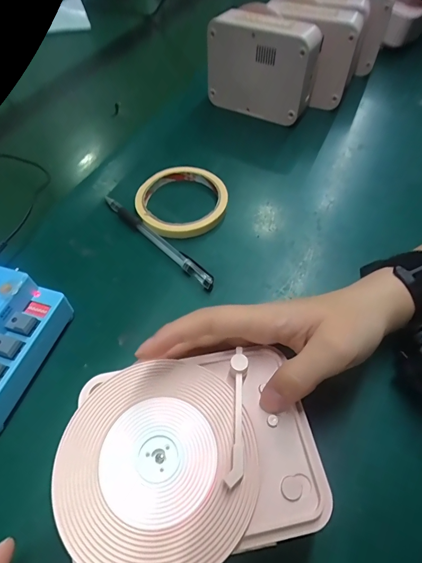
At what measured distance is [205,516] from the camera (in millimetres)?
157

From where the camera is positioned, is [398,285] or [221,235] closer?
[398,285]

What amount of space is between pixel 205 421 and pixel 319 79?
422mm

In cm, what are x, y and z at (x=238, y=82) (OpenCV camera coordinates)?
(3.4, -25.1, 42.4)

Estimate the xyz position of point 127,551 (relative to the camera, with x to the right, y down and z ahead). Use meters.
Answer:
(-0.037, 0.119, 0.151)

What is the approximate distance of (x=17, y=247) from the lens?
330 mm

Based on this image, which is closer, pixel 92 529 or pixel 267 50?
pixel 92 529

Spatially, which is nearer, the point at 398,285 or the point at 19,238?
the point at 398,285

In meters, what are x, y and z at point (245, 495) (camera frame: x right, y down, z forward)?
(0.017, 0.103, 0.163)

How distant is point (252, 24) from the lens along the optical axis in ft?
1.223

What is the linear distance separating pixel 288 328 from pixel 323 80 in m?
0.366

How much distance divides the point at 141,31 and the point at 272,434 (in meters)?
1.025

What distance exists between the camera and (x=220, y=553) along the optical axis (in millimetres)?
150

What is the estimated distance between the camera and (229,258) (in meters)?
0.305

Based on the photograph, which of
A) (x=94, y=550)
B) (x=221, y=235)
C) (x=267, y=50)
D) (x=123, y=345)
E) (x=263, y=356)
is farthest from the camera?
(x=267, y=50)

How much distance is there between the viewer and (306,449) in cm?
17.9

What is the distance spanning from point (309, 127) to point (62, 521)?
0.446 meters

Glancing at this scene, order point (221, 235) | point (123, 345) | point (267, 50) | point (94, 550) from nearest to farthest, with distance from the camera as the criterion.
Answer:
point (94, 550) → point (123, 345) → point (221, 235) → point (267, 50)

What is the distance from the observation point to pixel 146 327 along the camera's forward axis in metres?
0.269

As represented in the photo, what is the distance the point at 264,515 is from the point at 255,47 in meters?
0.438

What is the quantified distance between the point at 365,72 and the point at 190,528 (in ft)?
1.898

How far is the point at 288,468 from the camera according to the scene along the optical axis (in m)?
0.174

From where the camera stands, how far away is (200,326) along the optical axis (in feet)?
0.596
